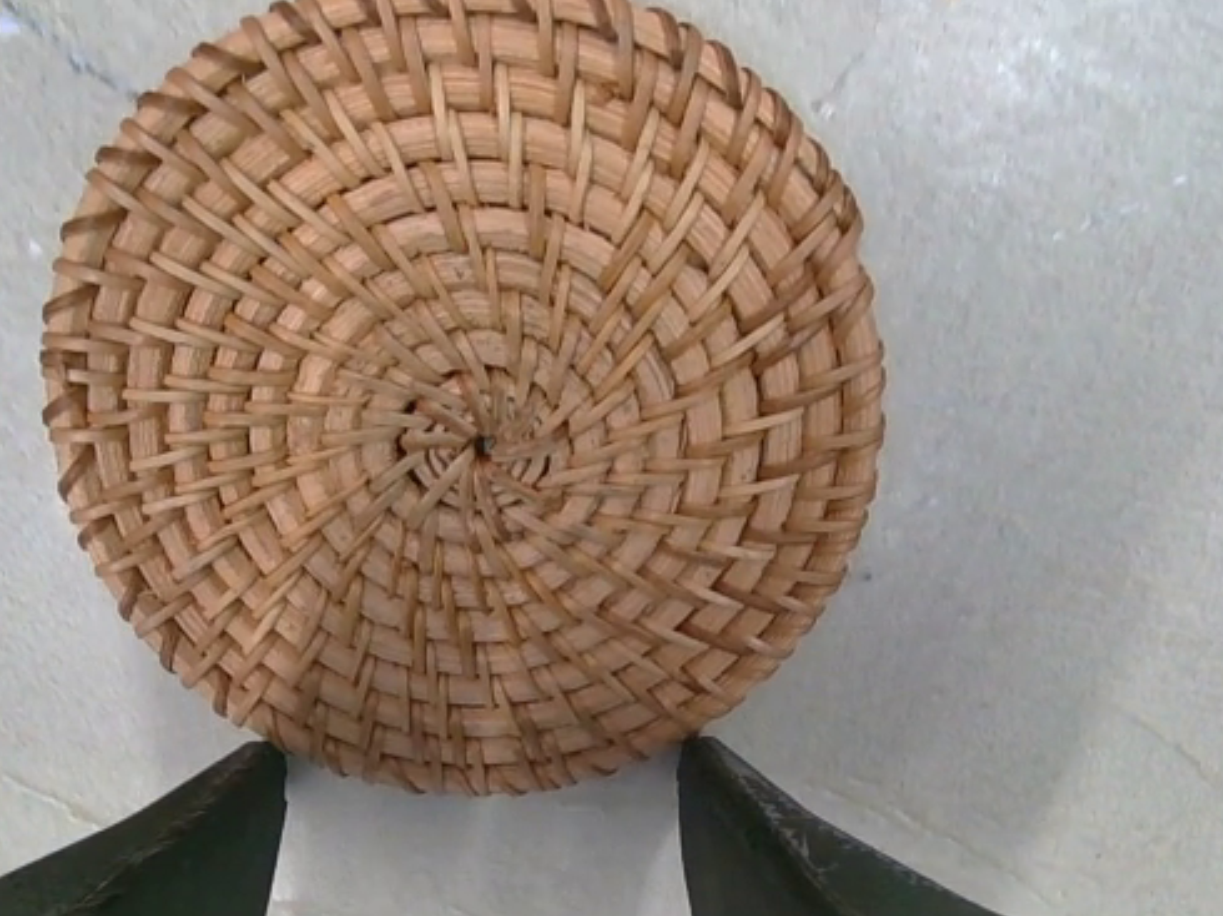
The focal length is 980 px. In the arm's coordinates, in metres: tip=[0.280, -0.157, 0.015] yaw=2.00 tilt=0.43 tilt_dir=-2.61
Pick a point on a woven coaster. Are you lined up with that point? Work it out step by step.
Woven coaster: pixel (462, 353)
Spot straight below the gripper: (480, 763)
Offset right in the picture ~ -0.001 m
Offset up in the picture ~ 0.061 m
Picture right, in the arm's axes = (cos(yaw), sin(yaw)) = (cos(2.00), sin(2.00)) = (-0.416, 0.909)
Picture up, in the arm's axes = (-sin(yaw), cos(yaw)) = (-0.909, -0.416)
Move = offset right * picture right + offset up * picture up = -0.001 * (-0.416, 0.909) + 0.061 * (-0.909, -0.416) = (-0.055, -0.026) m
Goal = tip + move = (0.280, -0.157) + (-0.055, -0.026) = (0.225, -0.183) m
Distance to move = sqrt((-0.055)**2 + (-0.026)**2) = 0.061 m
Lined up (within 0.02 m)? 0.061 >= 0.02, so no
